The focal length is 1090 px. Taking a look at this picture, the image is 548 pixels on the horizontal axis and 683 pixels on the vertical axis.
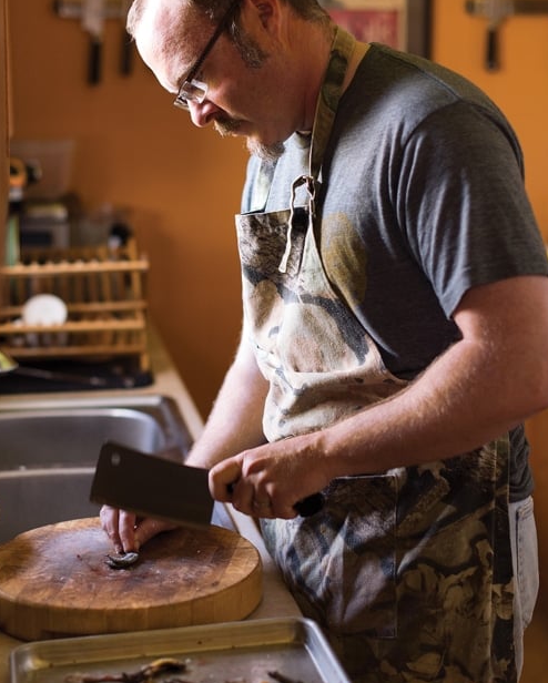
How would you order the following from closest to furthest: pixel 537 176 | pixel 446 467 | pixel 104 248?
1. pixel 446 467
2. pixel 104 248
3. pixel 537 176

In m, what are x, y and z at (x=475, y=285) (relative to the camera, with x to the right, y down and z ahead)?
(0.20, -0.06, 1.09)

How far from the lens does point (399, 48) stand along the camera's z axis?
3065 millimetres

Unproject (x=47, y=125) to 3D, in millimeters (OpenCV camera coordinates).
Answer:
(-619, -589, 2973)

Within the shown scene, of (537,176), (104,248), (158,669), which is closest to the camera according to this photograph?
(158,669)

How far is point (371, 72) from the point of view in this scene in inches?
50.8

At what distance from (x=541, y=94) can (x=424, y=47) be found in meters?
0.40

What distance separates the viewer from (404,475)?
1266mm

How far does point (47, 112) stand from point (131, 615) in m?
2.12

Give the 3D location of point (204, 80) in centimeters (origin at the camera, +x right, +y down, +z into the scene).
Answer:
(-8, -32, 132)

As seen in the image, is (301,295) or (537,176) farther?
(537,176)

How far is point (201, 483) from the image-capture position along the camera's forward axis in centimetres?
123

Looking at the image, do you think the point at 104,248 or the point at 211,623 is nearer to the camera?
the point at 211,623

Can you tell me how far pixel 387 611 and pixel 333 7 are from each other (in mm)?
2155

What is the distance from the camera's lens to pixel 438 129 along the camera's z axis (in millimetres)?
1153

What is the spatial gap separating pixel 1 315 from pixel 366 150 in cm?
141

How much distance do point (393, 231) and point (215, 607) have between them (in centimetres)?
45

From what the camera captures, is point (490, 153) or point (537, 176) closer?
point (490, 153)

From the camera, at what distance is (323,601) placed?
4.29 feet

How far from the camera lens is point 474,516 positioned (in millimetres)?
1280

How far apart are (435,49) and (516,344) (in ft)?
7.24

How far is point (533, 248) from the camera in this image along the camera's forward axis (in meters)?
1.10

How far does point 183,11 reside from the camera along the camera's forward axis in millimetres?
1280
